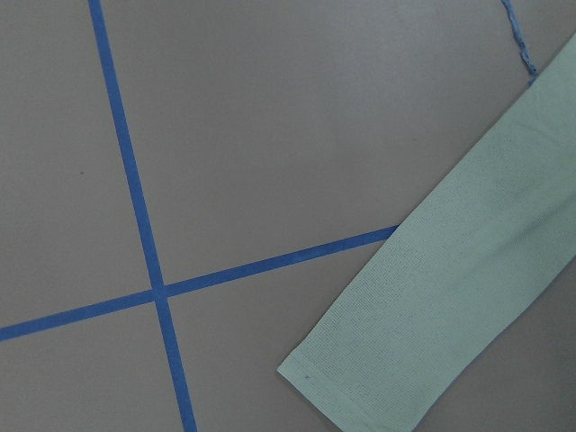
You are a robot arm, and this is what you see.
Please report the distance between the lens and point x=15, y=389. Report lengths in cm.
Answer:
31.8 centimeters
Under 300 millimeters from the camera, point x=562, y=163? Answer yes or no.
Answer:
no
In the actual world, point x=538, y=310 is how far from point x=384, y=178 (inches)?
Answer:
7.4 inches
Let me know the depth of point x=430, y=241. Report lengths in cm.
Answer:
38.0 centimeters
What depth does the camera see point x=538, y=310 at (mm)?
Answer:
388 millimeters
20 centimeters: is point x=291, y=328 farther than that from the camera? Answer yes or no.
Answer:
yes
